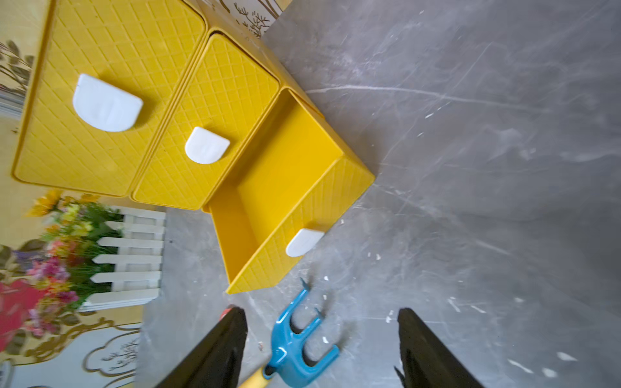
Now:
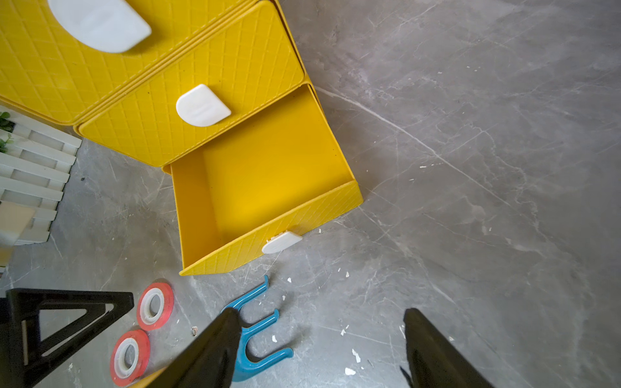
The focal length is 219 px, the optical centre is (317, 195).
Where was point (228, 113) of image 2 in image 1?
[228, 143]
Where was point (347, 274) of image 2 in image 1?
[378, 257]
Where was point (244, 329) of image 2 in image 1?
[296, 335]
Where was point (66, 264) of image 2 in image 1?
[172, 310]
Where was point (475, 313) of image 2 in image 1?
[543, 260]
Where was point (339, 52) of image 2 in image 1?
[321, 49]
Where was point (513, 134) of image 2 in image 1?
[531, 27]
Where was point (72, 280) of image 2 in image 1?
[177, 321]
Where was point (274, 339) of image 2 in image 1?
[325, 341]
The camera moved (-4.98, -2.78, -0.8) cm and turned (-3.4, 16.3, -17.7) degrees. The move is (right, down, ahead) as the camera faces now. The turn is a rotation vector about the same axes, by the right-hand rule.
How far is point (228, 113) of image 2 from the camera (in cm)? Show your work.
In image 1: (228, 143)
Lens distortion: small
Corrected for the turn = (228, 143) rotated by (3.4, -16.3, 17.7) degrees = (170, 79)
Shift in x = 170 - 228 = -58 px
Pixels from centre = 170 - 317 = -147 px
Depth = (focal length * move right - pixels from centre * move ahead) / shift = (219 * (-4.98) - (-147) * (-0.8)) / (-58) = (-1090.62 - 117.6) / (-58) = -1208.22 / (-58) = 20.8 cm
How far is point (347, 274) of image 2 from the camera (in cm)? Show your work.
In image 1: (378, 257)
Lens distortion: small
Corrected for the turn = (378, 257) rotated by (3.4, -16.3, 17.7) degrees = (296, 247)
Shift in x = 296 - 347 = -51 px
Pixels from centre = 296 - 317 = -21 px
Depth = (focal length * move right - pixels from centre * move ahead) / shift = (219 * (-4.98) - (-21) * (-0.8)) / (-51) = (-1090.62 - 16.8) / (-51) = -1107.42 / (-51) = 21.7 cm
